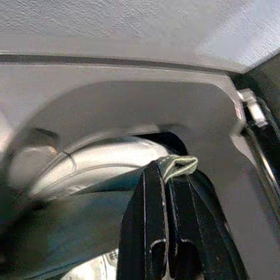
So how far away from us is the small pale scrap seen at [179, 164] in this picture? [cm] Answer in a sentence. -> Measured from the camera, the small pale scrap seen at [179, 164] is 10.7 cm away.
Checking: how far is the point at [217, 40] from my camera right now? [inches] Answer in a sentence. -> From the viewpoint of this photo, the point at [217, 40] is 19.3 in away.
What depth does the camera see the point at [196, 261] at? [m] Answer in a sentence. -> Measured from the camera, the point at [196, 261] is 0.067 m away.
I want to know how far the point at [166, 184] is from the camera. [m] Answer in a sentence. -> From the viewpoint of this photo, the point at [166, 184] is 0.084 m away.
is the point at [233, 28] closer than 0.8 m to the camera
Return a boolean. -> true
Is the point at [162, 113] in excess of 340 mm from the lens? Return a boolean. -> false
